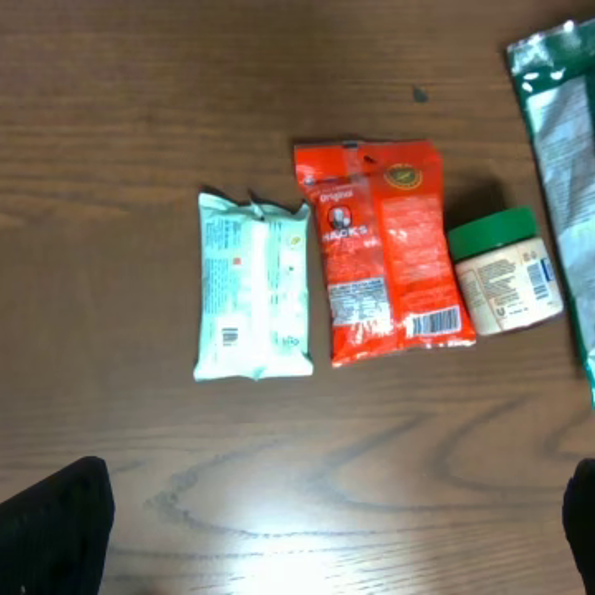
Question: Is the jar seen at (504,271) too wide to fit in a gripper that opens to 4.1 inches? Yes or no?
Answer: no

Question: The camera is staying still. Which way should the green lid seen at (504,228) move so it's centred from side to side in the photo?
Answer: left

